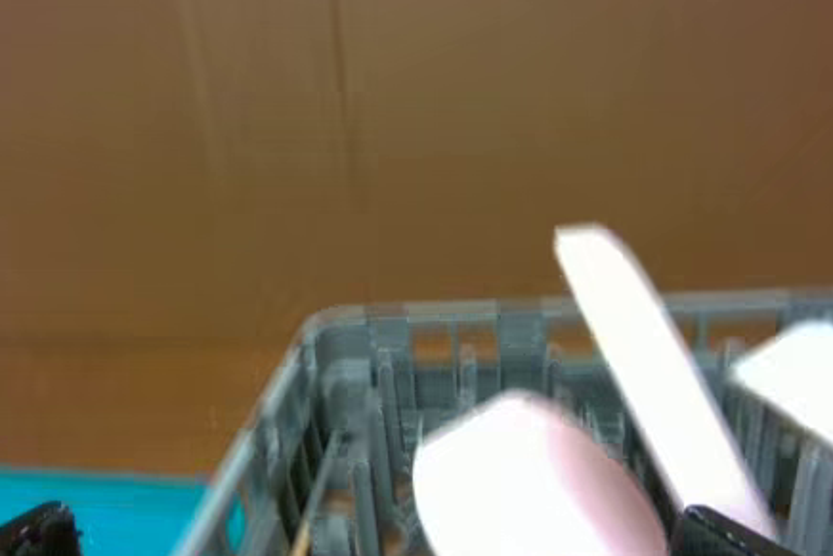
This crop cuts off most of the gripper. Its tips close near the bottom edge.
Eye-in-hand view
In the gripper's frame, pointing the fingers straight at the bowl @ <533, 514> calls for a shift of 5.8 centimetres right and 9.1 centimetres down.
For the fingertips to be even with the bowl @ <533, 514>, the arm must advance 10.3 centimetres.
